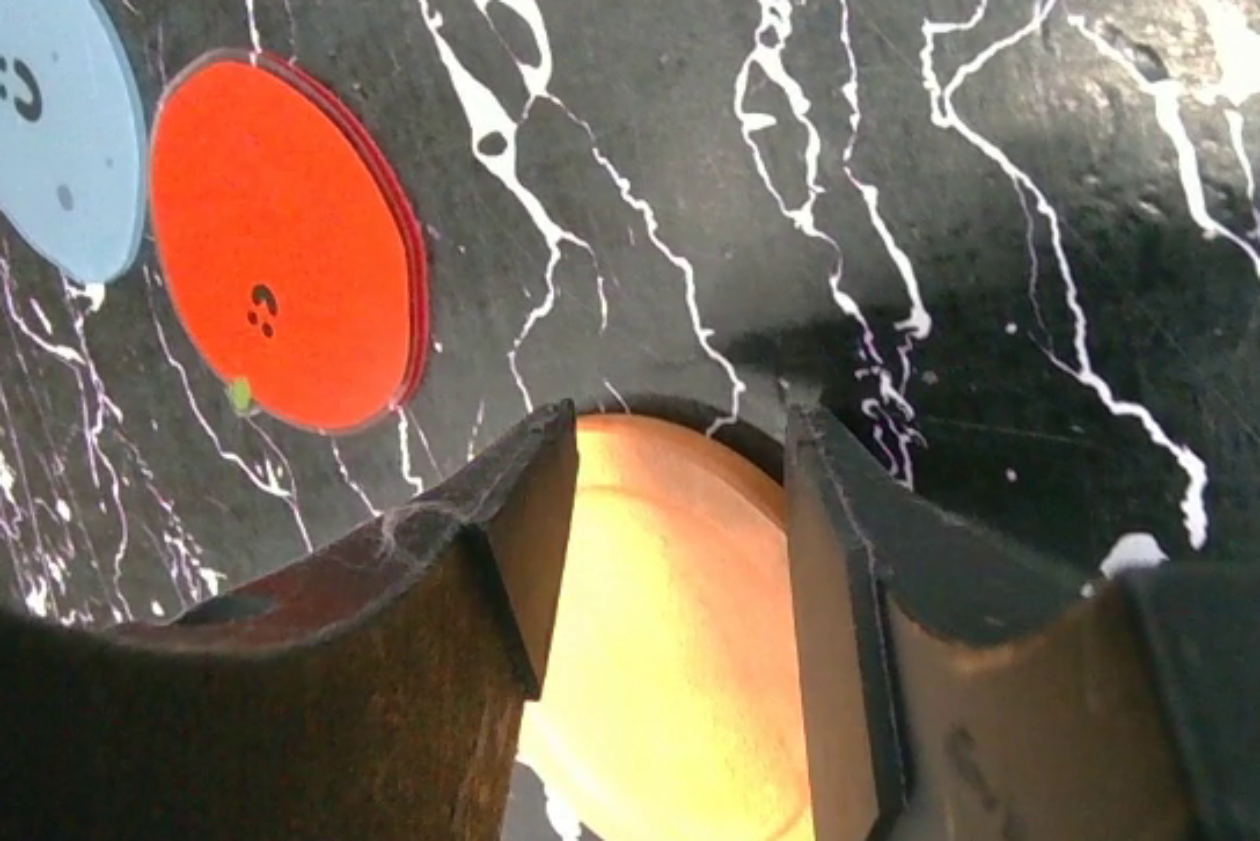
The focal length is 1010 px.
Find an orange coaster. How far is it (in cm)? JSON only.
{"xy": [286, 228], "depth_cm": 20.6}
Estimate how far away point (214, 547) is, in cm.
26.0
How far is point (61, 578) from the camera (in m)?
0.318
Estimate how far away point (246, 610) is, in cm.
7.4
